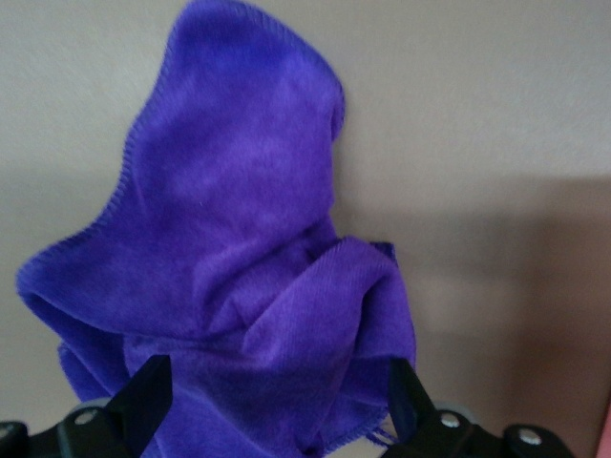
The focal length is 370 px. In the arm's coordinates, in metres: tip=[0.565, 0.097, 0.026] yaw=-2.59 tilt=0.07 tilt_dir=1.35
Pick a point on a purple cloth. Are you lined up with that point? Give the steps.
Purple cloth: at (213, 264)
Going straight down, the gripper lands at: (283, 364)
Offset right in the picture ~ -0.031 m
Offset up in the picture ~ 0.044 m
Picture right, in the arm's axes = (cos(yaw), sin(yaw)) = (cos(-2.59), sin(-2.59)) = (-0.852, -0.524)
Picture up, in the arm's axes = (-sin(yaw), cos(yaw)) = (0.524, -0.852)
Move = offset right * picture right + offset up * picture up = -0.031 * (-0.852, -0.524) + 0.044 * (0.524, -0.852) = (0.049, -0.021) m
New position = tip + move = (0.565, 0.097) + (0.049, -0.021) = (0.614, 0.076) m
Distance to move = sqrt(0.049**2 + (-0.021)**2) = 0.053 m
Lined up (within 0.02 m)? 0.053 >= 0.02, so no
